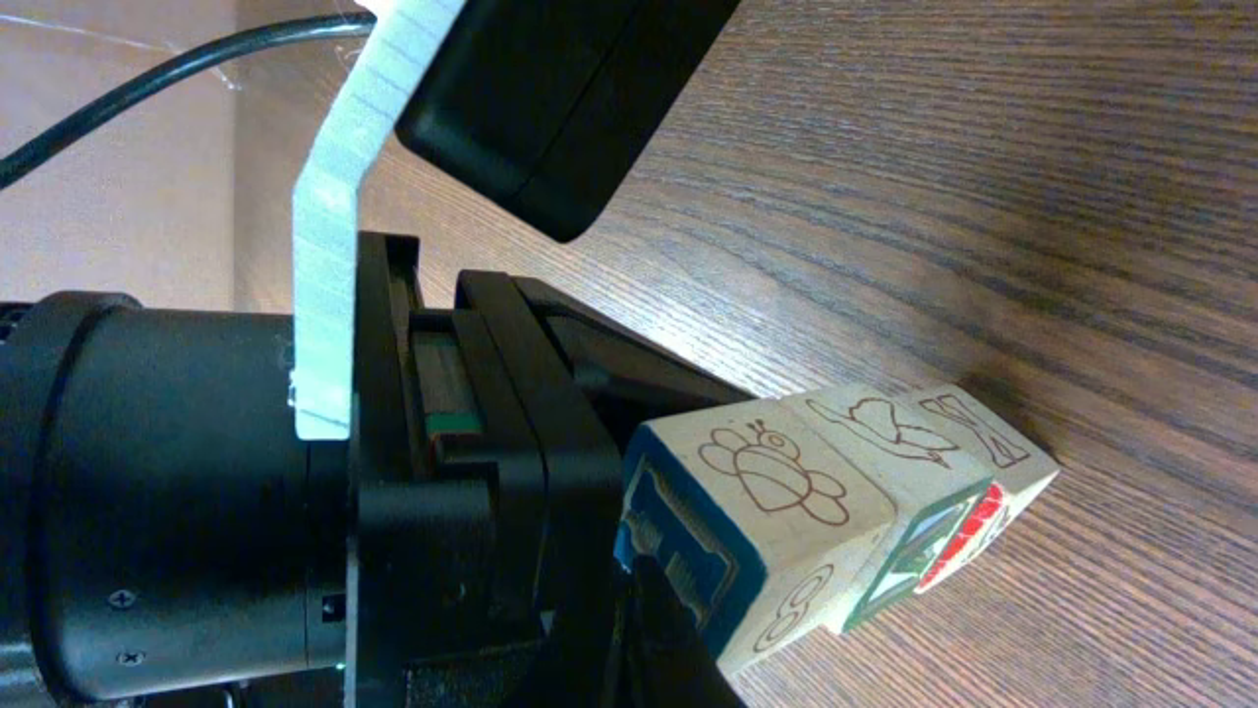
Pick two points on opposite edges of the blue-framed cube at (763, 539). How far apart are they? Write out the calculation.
Physical size ≈ 3.8 cm
Edges: (651, 421), (827, 606)
Size in pixels = √((827 − 651)² + (606 − 421)²) = 255 px
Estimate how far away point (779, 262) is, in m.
0.184
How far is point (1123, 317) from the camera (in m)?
0.124
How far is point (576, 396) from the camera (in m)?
0.088
